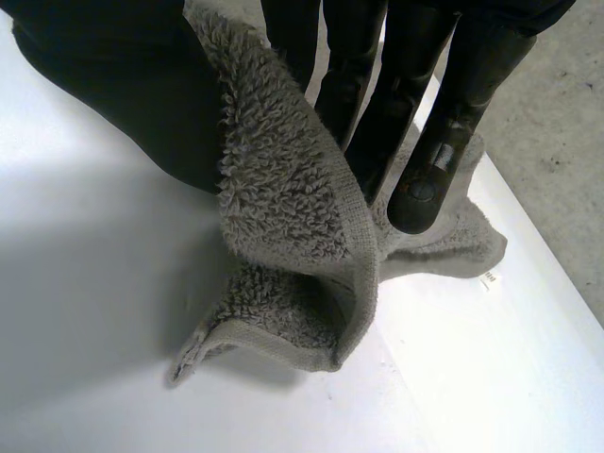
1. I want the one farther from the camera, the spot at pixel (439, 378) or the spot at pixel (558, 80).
The spot at pixel (558, 80), I'd say.
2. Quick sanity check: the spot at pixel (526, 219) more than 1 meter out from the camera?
no
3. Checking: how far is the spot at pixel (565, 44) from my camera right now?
I'd estimate 0.56 meters.
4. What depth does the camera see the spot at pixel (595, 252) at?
About 0.57 meters from the camera.
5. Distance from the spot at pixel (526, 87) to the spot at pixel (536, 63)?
Roughly 0.04 meters.
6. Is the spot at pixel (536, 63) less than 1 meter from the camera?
yes
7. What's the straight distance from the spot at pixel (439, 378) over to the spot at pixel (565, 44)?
It comes to 0.60 meters.
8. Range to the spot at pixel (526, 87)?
Around 0.60 meters.
